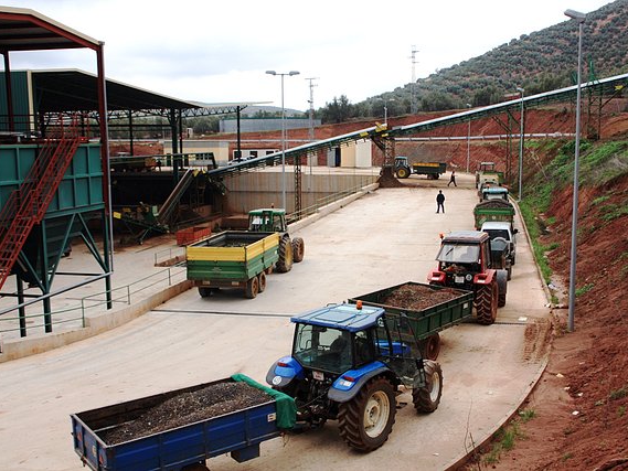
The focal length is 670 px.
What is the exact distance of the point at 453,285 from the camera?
58.3ft

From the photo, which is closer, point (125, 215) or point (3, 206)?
point (3, 206)

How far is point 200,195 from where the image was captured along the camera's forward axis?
183 ft

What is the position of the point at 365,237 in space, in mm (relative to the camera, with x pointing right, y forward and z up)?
(2637, 34012, -112)

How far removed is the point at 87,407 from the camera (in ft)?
42.6

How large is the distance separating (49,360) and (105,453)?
9.24 m

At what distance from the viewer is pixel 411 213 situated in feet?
139

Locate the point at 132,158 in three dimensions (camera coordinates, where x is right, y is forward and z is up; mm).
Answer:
(-14056, 52420, 6003)

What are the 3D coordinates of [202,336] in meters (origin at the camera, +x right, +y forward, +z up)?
(-3.00, 18.12, -2.73)

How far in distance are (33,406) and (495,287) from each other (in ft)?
38.6

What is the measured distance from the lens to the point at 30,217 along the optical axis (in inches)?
702

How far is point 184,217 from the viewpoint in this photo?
170ft

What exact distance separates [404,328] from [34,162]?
459 inches

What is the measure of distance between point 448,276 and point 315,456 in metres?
8.59

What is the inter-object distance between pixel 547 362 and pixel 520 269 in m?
11.1

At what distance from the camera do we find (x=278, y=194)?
60.1 m

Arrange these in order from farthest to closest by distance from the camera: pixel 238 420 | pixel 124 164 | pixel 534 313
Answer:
pixel 124 164, pixel 534 313, pixel 238 420

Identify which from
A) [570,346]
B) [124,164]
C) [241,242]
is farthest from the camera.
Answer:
[124,164]

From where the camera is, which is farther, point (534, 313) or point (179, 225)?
point (179, 225)

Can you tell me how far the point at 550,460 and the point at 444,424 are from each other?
2261 millimetres

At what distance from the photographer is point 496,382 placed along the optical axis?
1390 centimetres

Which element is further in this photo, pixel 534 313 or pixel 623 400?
pixel 534 313

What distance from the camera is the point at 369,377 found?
10.1m
